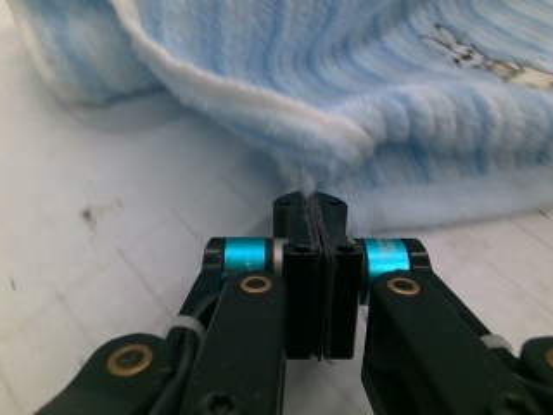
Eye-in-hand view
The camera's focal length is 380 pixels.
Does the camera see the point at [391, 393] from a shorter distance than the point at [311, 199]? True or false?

true

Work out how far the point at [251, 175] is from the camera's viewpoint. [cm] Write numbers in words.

thirteen centimetres

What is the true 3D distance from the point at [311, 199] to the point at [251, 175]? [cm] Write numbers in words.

three centimetres

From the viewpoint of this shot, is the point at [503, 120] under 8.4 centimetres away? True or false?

false

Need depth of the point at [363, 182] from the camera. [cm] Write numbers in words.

eleven centimetres

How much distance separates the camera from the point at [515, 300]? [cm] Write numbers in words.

eleven centimetres

